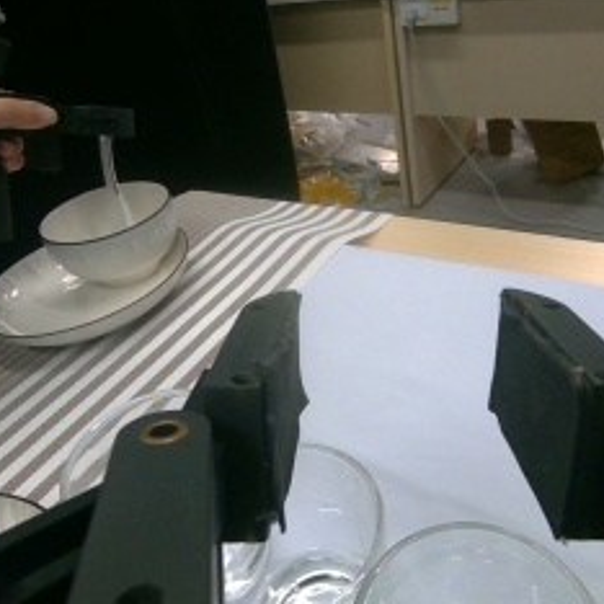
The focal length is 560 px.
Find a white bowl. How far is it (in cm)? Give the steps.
Pixel: (96, 249)
Endpoints: (47, 247), (174, 224)
Size in pixels = sqrt((174 - 47)**2 + (247 - 224)**2) = 129 px
True size ~ 10.3 cm
Depth = focal length * true size / size in pixels = 560 * 10.3 / 129 = 44.7 cm
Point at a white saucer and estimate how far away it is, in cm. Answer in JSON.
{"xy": [45, 308], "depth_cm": 50.3}
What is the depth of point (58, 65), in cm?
103.4
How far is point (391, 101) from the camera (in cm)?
183.9
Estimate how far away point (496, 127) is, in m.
2.237
